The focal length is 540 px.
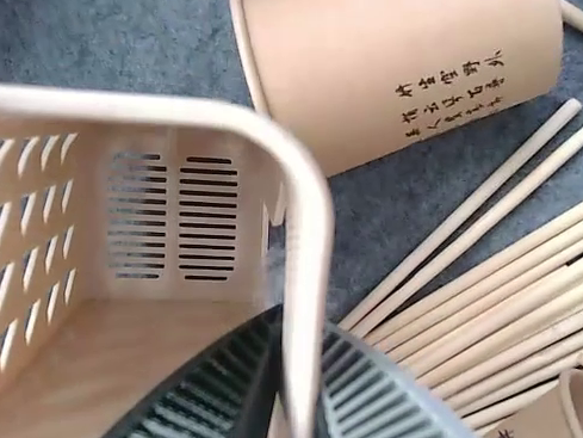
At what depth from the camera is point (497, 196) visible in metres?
0.208

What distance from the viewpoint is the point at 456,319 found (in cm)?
21.5

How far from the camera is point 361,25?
0.151 meters

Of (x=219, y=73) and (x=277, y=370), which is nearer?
(x=277, y=370)

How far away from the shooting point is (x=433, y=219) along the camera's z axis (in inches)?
8.54

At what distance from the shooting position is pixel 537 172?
0.649 ft

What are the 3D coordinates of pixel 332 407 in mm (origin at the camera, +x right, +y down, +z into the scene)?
(7, 35, 98)

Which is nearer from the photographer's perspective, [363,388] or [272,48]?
[363,388]

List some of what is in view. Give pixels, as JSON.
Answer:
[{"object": "basket", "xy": [10, 251]}]

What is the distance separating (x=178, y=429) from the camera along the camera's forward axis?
0.092 m

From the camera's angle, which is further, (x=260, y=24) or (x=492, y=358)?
(x=492, y=358)

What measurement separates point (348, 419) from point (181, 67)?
0.605 feet

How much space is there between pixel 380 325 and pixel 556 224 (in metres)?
0.079

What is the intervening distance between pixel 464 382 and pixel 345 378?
0.425 ft

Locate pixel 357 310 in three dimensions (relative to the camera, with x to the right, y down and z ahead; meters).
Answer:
(0.028, 0.039, 0.226)

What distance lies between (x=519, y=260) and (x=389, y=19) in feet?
0.356

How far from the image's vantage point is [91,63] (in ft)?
0.819

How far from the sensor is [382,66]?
0.496 ft
